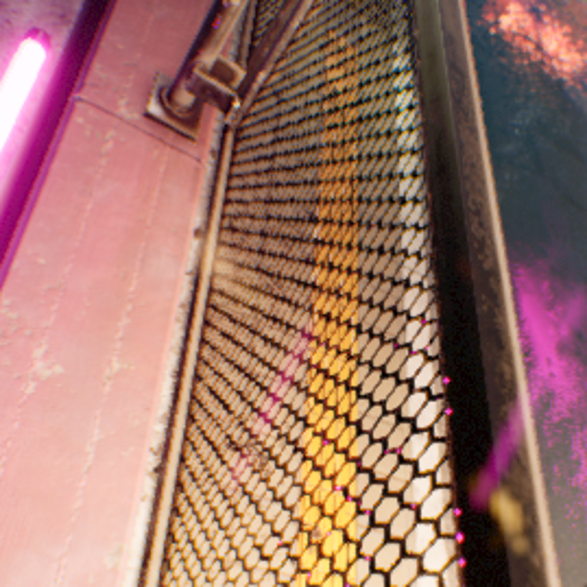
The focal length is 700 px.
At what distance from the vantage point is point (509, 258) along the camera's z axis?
249 inches

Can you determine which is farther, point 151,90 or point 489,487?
point 151,90

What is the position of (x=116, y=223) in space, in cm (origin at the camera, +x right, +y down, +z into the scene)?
(-54, -20, 238)

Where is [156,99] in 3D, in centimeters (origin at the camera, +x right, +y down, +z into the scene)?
(-48, -68, 281)

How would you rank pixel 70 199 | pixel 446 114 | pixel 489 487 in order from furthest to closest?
1. pixel 70 199
2. pixel 446 114
3. pixel 489 487

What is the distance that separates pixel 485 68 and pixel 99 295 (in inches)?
298

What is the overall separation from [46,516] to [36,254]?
791 mm

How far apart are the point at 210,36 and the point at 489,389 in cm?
214

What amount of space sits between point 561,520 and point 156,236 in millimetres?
3621

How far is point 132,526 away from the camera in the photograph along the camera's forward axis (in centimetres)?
178

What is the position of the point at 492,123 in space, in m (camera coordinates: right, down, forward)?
(2.22, -1.81, 7.83)

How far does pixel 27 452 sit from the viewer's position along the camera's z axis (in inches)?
69.6

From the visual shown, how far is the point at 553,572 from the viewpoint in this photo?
0.64 meters

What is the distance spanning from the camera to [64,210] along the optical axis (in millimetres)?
2301

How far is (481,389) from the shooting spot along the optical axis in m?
0.76

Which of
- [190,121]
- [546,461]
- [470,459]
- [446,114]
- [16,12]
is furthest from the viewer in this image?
[546,461]

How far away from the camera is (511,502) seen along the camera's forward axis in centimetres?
67

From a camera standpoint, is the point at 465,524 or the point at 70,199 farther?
the point at 70,199

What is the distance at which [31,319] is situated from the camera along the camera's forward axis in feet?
6.59

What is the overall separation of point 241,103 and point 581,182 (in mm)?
6806

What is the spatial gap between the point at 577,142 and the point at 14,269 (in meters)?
8.49

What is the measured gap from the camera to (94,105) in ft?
8.72

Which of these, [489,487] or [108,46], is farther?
[108,46]
